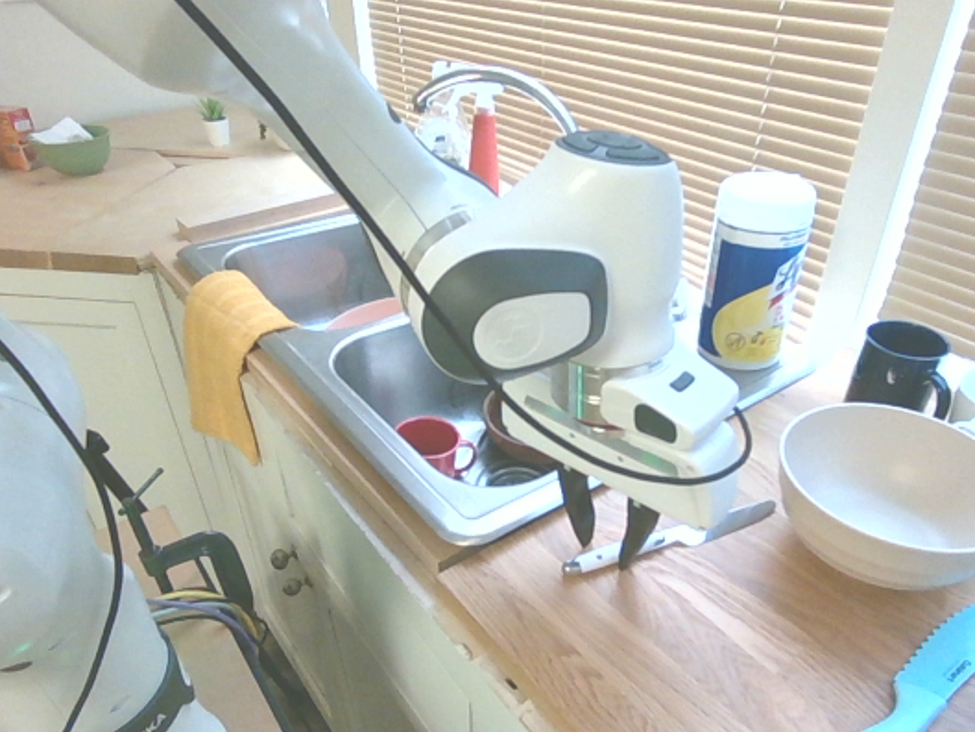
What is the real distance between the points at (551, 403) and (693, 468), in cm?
13.1
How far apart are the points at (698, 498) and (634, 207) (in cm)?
19.6
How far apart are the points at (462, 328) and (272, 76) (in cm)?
15.5
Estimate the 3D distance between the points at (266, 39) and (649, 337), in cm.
26.6
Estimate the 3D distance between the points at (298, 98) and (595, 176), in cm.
16.9
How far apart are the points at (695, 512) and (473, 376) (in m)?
0.190
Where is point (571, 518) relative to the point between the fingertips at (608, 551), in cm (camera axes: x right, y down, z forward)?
-3.2, -2.9, -0.5
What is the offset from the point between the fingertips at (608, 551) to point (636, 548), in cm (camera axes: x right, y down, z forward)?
1.5, -1.1, -4.9
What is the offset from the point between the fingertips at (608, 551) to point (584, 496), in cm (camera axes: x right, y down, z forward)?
-2.3, -5.0, -2.1
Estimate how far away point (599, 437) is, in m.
0.539
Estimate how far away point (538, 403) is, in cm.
57.1
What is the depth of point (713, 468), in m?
0.476
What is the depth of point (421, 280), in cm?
41.1
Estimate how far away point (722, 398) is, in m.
0.475
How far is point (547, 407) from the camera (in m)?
0.566
